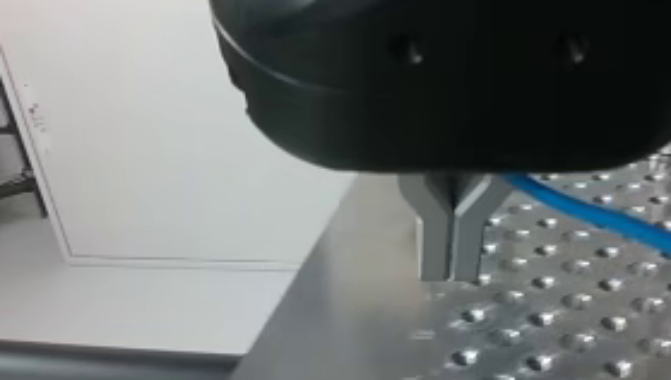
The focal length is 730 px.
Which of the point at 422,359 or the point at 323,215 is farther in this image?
the point at 323,215

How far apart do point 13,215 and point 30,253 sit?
0.237 meters

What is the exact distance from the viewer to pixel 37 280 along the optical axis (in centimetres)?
165.3

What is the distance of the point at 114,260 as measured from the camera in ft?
5.488

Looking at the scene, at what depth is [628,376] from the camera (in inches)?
7.08

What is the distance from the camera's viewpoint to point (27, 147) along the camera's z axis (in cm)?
159.4

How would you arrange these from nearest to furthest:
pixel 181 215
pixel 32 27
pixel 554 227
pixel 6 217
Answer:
1. pixel 554 227
2. pixel 32 27
3. pixel 181 215
4. pixel 6 217

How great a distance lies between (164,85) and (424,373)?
130.6cm

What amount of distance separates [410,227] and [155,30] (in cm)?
120.5

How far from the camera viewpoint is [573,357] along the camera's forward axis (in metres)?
0.189

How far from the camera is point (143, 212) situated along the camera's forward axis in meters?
1.585

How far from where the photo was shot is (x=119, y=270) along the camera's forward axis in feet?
5.404

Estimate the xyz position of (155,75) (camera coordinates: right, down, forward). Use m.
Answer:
(-0.337, -0.214, 1.424)

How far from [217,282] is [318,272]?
133.6 cm

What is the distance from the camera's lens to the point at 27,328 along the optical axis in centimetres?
148.5

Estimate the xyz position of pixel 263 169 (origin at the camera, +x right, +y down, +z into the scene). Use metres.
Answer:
(-0.141, -0.040, 1.452)

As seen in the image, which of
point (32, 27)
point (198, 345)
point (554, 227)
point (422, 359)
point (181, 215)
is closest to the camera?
point (422, 359)

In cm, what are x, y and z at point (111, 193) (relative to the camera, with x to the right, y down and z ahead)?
(-46.7, 0.9, 158.4)

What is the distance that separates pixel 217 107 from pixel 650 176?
1193 millimetres

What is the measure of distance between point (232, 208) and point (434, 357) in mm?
1339

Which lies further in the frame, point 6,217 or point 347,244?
point 6,217

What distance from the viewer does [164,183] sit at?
5.031ft
